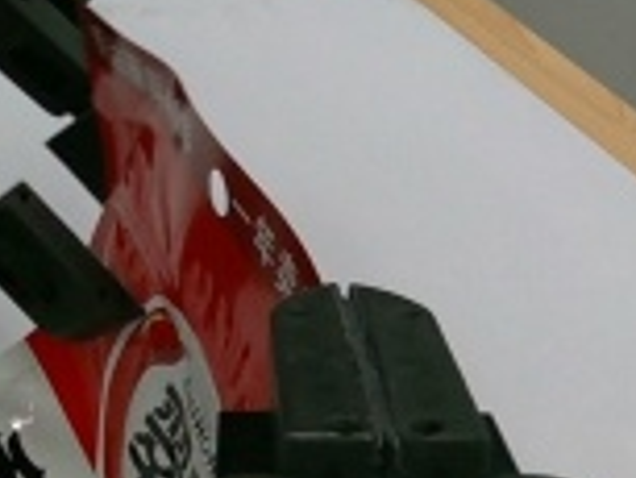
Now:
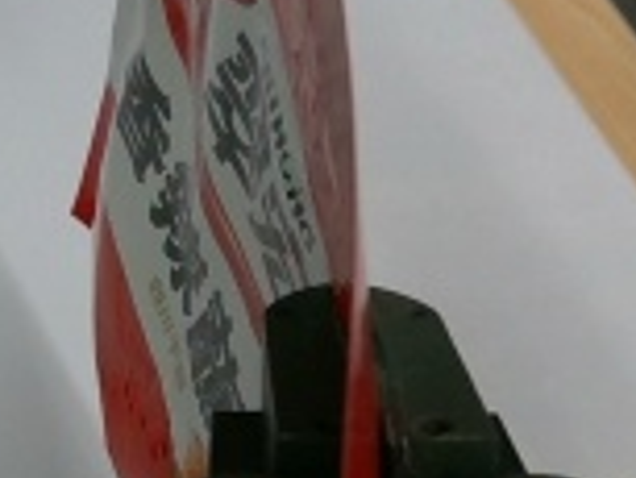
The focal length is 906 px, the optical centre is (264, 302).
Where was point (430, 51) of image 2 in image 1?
[633, 276]
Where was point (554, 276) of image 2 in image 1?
out of view
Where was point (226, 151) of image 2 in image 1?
moved
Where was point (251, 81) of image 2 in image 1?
moved
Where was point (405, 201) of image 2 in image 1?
out of view
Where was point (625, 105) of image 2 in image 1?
out of view
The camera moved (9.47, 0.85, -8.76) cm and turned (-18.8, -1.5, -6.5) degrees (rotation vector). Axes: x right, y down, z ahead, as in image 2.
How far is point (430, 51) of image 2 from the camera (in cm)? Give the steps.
In image 1: (633, 276)
Lens distortion: small
Without the rotation = (633, 276) rotated by (18.8, 1.5, 6.5) degrees = (702, 11)
Parallax in x = 702 - 430 = 272 px
Pixels from centre = 702 - 264 = 438 px
Depth = (focal length * move right - pixels from centre * move ahead) / parallax = (906 * 9.47 - 438 * (-8.76)) / 272 = (8579.82 - (-3836.88)) / 272 = 12416.7 / 272 = 45.6 cm
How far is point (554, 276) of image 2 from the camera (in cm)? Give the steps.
In image 1: out of view, so can't triangulate
Depth by eye: about 42.3 cm
